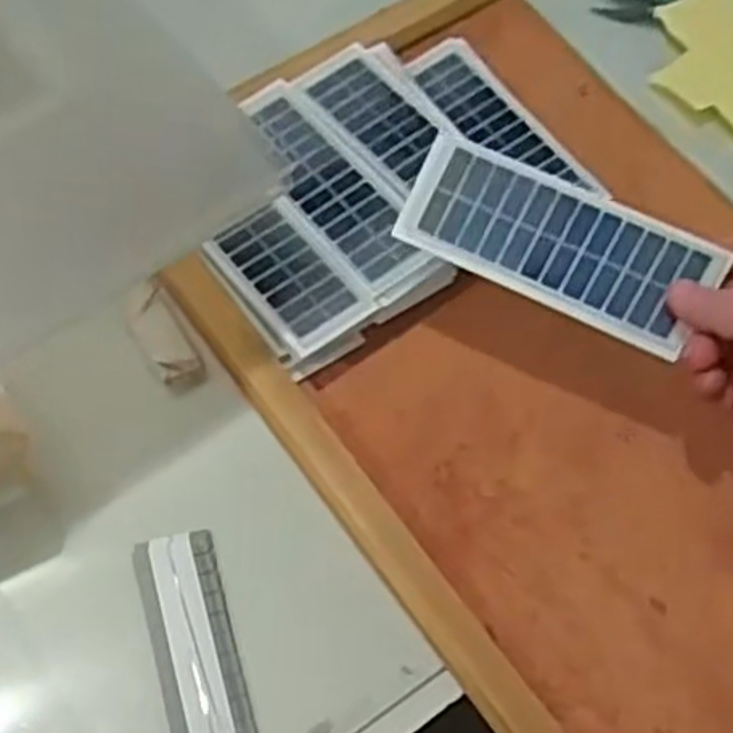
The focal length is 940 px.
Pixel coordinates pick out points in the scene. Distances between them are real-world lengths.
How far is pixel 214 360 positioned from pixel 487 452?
15.4cm

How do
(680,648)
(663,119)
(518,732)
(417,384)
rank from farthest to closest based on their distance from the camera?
1. (663,119)
2. (417,384)
3. (680,648)
4. (518,732)

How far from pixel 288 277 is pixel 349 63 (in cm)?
14.5

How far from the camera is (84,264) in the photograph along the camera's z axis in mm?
413

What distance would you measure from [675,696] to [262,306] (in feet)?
0.911

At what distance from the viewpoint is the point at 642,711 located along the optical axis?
44.4 centimetres

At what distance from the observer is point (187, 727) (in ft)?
1.363

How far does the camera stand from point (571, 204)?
47.6cm

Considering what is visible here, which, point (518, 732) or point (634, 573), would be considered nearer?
point (518, 732)

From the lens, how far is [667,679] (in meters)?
0.455

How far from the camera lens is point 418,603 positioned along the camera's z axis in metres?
0.444

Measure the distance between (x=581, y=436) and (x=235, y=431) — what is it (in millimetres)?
182

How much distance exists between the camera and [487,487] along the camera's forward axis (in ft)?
1.633

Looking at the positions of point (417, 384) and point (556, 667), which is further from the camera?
point (417, 384)

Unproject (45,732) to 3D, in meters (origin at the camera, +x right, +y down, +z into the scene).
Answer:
(-0.153, 0.175, 0.409)

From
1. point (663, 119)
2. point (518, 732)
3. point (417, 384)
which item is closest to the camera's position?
point (518, 732)

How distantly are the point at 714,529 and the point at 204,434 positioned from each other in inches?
10.40

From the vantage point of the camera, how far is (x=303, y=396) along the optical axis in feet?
1.620

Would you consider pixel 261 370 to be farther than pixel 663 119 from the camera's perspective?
No

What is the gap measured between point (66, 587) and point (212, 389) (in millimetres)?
134

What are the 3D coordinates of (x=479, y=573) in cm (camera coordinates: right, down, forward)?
(5.5, 10.5, 47.2)

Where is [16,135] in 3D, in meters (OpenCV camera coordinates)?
(-0.165, -0.106, 0.444)

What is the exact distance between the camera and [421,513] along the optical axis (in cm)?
48.6
